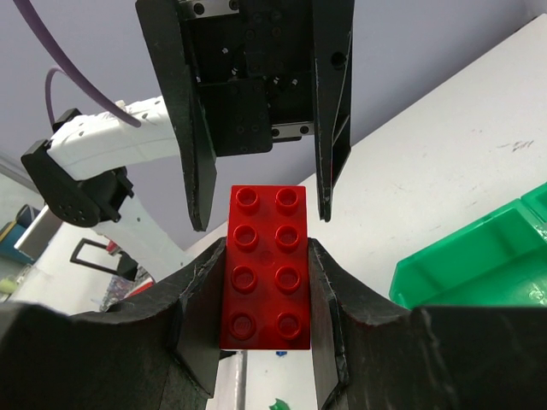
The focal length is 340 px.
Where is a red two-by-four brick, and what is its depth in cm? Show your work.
Pixel: (267, 282)
Edges: (265, 186), (265, 348)
Apparent span = 348 − 186 = 162 px
True span ≈ 6.3 cm
Distance from the camera = focal length × true span ÷ apparent span = 340 × 6.3 ÷ 162 = 13.2 cm
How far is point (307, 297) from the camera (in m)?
0.120
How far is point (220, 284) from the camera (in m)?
0.116
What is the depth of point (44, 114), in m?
0.718
